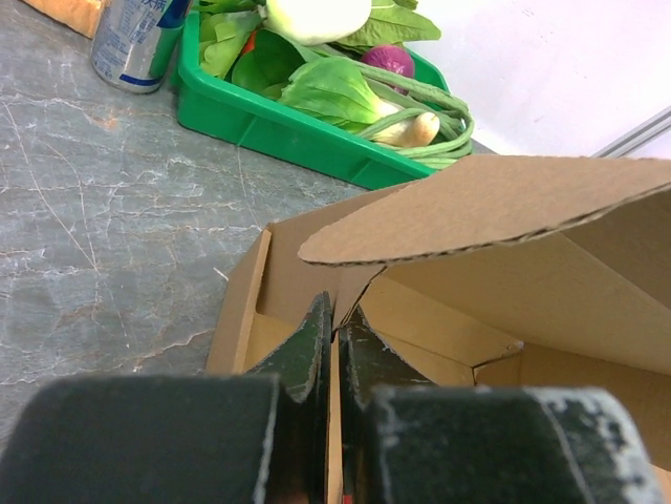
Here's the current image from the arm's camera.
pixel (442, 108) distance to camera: 18.8 in
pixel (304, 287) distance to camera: 6.8 in
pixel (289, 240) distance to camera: 8.0 in
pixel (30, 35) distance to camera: 11.7 in
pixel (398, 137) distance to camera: 18.1 in
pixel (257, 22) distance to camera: 13.7 in
